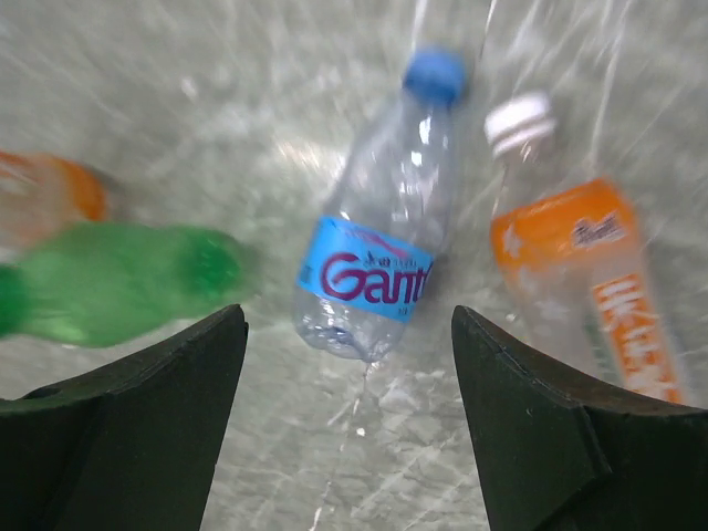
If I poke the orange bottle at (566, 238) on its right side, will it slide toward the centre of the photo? yes
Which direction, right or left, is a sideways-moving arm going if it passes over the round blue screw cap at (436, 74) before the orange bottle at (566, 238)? right
